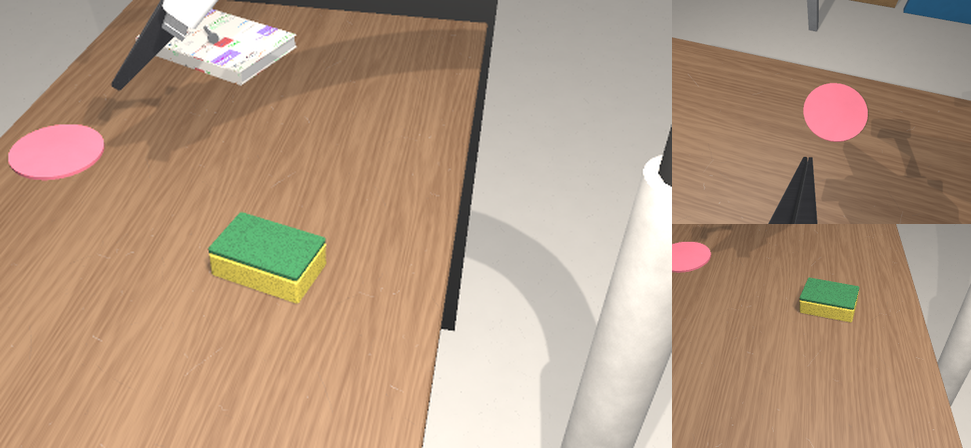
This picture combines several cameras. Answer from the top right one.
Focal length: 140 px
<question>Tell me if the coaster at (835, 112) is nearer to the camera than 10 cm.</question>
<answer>No.</answer>
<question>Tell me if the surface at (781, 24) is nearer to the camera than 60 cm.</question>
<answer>No.</answer>
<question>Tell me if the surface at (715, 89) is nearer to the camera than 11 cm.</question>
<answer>No.</answer>
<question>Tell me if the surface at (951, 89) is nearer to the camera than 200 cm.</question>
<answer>Yes.</answer>
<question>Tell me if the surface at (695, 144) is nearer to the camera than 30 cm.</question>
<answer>Yes.</answer>
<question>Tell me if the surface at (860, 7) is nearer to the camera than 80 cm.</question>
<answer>No.</answer>
